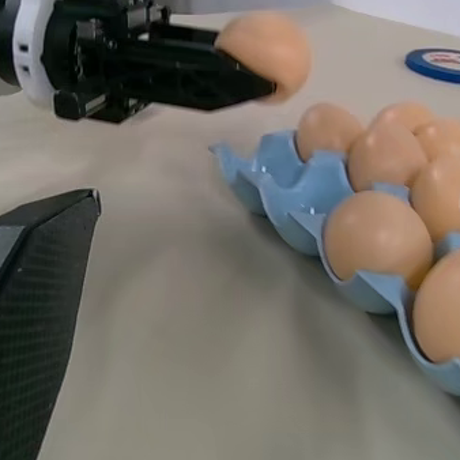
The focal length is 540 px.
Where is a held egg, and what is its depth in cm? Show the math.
Location: (266, 51)
Opposite edges: (241, 15), (300, 88)
Span in the image = √((300 − 241)² + (88 − 15)²) = 94 px
Real span ≈ 4.2 cm
Depth = focal length × real span / span in the image = 540 × 4.2 / 94 = 24.1 cm
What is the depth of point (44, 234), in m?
0.077
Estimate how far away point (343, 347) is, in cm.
20.8
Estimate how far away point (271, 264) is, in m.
0.255
